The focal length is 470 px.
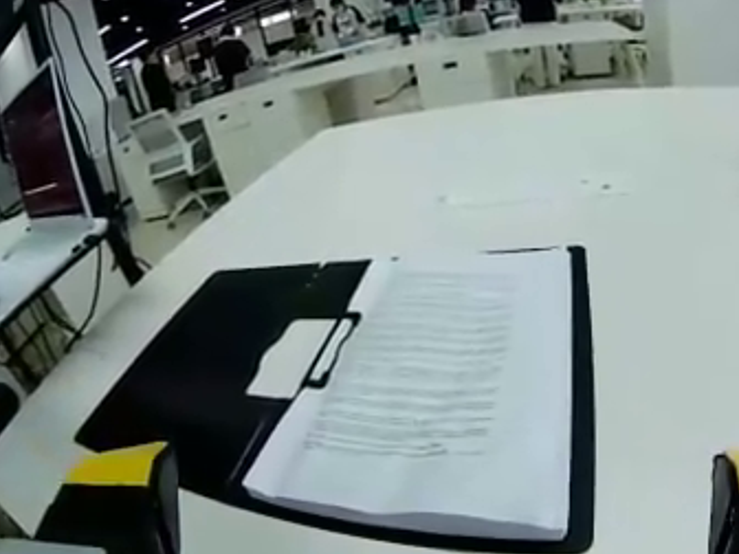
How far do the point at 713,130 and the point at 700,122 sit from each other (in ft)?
0.202

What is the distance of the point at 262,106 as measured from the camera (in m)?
2.686

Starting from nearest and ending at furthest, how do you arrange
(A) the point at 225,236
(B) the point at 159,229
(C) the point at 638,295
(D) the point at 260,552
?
(D) the point at 260,552 → (C) the point at 638,295 → (A) the point at 225,236 → (B) the point at 159,229

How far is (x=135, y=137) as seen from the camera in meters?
3.160

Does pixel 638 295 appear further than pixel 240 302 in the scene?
No

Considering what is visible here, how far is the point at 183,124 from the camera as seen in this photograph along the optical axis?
311.8 centimetres

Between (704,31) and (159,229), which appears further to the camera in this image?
(159,229)

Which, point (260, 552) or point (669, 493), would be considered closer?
point (669, 493)

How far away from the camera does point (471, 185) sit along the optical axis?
65.1 centimetres

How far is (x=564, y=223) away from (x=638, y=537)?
0.371 meters

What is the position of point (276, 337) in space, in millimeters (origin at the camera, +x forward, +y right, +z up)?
(467, -96, -62)

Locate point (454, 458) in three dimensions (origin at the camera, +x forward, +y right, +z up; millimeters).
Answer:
(273, 50, -114)

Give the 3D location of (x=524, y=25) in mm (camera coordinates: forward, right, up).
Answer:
(3489, 1303, 2223)

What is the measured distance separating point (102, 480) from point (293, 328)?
0.390 metres

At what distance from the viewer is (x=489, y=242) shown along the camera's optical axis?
503mm

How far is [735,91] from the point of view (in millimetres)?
759

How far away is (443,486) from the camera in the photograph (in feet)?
0.843

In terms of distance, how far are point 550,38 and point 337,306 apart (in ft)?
7.822

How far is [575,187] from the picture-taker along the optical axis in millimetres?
558

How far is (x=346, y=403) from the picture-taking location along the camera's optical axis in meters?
0.345

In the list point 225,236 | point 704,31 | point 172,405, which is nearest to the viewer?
point 172,405

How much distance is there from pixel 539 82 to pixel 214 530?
4724mm

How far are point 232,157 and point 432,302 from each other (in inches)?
109.21
